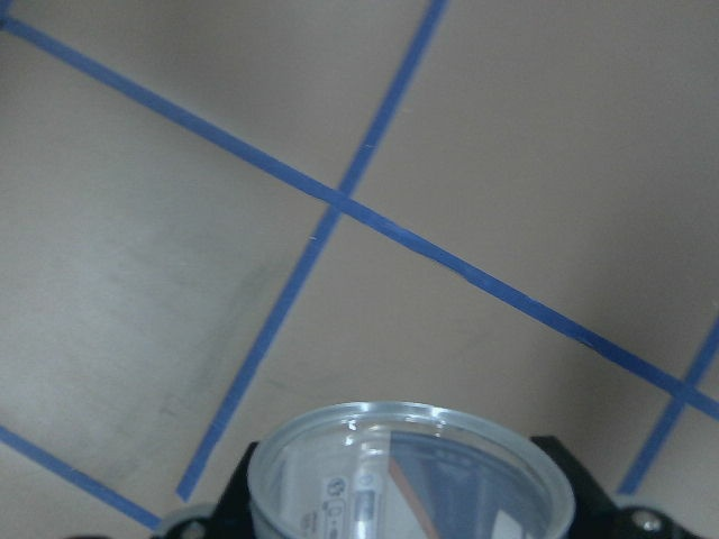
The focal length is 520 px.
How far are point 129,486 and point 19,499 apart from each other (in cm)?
7.6

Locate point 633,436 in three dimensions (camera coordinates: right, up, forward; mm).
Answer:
(167, -101, 318)

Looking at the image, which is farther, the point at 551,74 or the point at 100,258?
the point at 100,258

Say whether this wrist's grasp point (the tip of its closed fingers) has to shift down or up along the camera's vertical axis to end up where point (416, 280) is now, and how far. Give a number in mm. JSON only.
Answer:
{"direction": "up", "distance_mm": 52}

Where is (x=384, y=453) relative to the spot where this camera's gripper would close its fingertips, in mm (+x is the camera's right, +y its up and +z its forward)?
(-5, -1, 7)

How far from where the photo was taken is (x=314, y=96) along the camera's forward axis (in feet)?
1.045

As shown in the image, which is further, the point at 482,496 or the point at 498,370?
the point at 498,370

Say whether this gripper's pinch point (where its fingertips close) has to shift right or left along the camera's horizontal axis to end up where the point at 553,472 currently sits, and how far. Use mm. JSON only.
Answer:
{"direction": "right", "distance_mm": 37}

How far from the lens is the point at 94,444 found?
13.27 inches

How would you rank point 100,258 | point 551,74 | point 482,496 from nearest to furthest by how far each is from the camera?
point 482,496 < point 551,74 < point 100,258

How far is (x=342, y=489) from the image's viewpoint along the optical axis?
0.161 meters

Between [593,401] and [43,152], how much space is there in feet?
1.237

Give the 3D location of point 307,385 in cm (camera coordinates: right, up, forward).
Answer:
(-3.4, -7.2, 32.8)

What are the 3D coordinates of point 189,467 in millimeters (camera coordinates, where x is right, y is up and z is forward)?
(-110, -126, 335)

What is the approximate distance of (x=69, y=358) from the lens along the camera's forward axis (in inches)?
13.19

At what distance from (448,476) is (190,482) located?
231 mm

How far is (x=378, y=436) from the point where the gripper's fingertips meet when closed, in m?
0.013

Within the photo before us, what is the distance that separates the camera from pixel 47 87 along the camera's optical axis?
32.7cm

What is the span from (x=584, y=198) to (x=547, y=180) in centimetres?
2.5

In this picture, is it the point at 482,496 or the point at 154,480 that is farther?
the point at 154,480

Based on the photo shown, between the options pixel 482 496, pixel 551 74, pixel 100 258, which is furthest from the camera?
pixel 100 258

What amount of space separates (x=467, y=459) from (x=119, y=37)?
318mm

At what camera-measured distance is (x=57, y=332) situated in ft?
1.098

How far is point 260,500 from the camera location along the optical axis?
0.132 m

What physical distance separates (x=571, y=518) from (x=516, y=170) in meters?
0.230

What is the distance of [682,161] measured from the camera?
309 millimetres

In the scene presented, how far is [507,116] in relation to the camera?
313 millimetres
